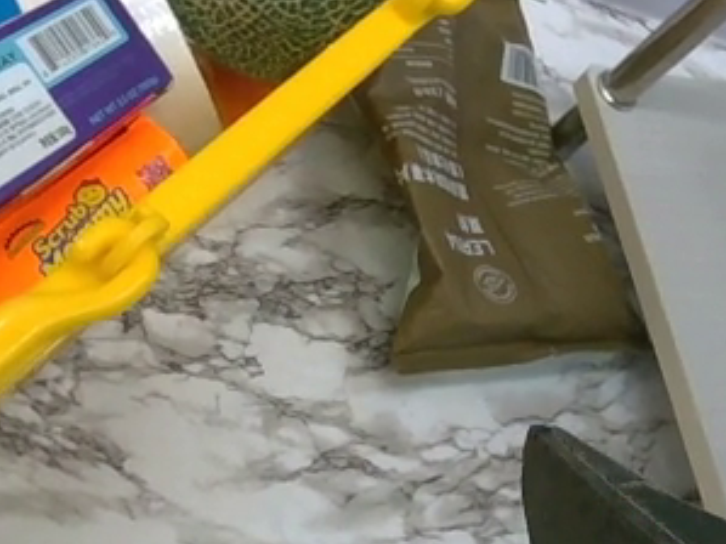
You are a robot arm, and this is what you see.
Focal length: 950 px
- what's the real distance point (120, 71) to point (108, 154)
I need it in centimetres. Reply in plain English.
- approx 3.0 cm
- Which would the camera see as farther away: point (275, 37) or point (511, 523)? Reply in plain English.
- That's point (511, 523).
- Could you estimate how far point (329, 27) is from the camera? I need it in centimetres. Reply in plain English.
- It's 39.0 cm away.
